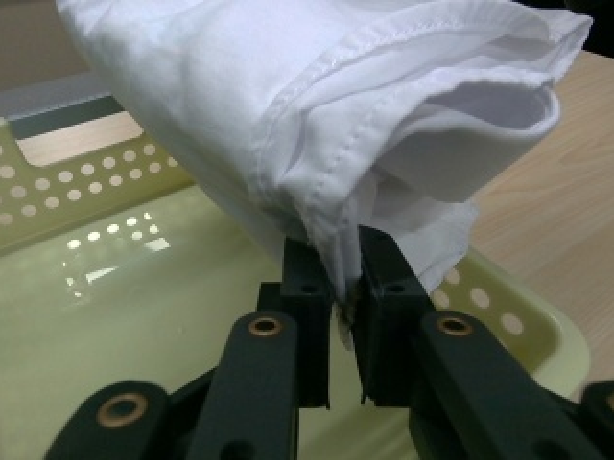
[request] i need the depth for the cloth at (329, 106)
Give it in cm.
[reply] 8.8 centimeters
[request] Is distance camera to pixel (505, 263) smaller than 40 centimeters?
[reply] yes
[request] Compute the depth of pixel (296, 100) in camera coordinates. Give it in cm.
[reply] 9.0 centimeters
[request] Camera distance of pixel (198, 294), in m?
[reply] 0.256 meters
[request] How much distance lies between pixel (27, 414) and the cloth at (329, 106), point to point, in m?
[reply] 0.214 meters
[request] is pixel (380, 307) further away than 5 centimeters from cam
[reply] yes
